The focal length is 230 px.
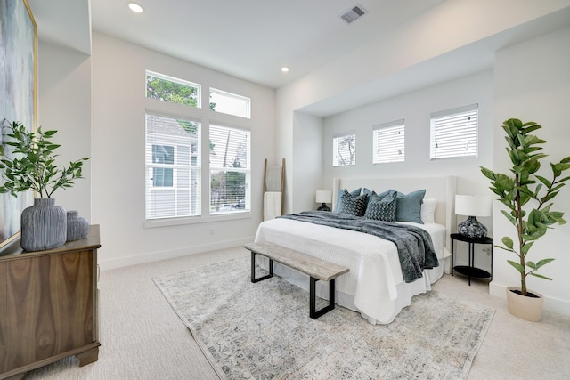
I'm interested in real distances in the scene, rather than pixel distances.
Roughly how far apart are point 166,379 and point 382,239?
2011 millimetres

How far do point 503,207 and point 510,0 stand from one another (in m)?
2.01

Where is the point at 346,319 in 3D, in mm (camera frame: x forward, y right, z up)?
(2107, 558, -1163)

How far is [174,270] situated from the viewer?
10.7ft

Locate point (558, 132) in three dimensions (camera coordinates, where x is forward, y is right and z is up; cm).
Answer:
(220, 257, 54)

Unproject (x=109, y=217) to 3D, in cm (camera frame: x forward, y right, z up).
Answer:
(334, -251, -39)

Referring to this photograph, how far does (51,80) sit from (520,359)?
5.08 metres

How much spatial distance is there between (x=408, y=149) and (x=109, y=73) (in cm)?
469

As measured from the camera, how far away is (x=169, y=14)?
2.88 m

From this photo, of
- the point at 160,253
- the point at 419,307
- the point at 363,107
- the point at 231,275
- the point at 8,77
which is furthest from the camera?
the point at 363,107

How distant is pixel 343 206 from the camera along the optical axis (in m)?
3.88

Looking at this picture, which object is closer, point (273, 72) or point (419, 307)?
point (419, 307)

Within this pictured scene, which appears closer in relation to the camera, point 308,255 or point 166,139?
point 308,255

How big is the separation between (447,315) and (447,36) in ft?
9.58

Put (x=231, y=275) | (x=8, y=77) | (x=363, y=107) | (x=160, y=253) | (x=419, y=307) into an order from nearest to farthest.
1. (x=8, y=77)
2. (x=419, y=307)
3. (x=231, y=275)
4. (x=160, y=253)
5. (x=363, y=107)

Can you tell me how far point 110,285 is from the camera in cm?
279

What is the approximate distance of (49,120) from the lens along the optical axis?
105 inches

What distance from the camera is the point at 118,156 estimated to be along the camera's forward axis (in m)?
3.41

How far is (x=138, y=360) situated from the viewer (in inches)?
63.6

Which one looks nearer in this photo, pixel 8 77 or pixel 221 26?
pixel 8 77

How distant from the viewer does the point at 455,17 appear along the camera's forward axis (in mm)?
2541

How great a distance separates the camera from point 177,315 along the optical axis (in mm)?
2166

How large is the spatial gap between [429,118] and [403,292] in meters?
2.75
